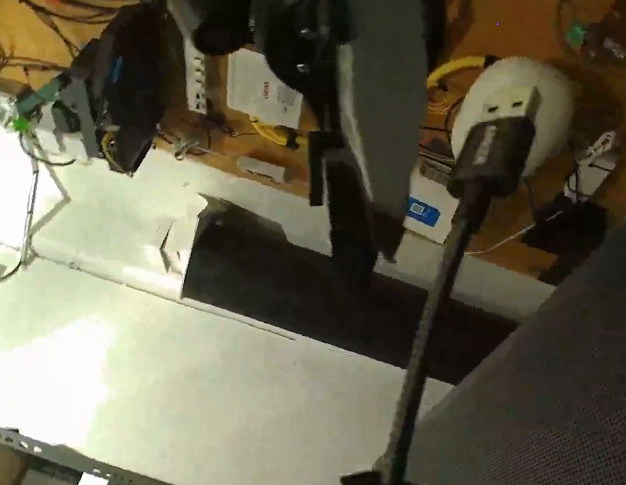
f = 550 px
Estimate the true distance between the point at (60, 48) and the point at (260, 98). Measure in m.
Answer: About 0.55 meters
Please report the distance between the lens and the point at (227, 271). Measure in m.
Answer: About 1.73 meters
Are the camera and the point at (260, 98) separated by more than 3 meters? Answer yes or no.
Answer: No
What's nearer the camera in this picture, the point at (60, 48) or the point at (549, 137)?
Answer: The point at (549, 137)
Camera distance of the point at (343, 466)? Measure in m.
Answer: About 1.71 meters
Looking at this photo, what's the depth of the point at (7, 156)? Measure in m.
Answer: About 1.90 meters
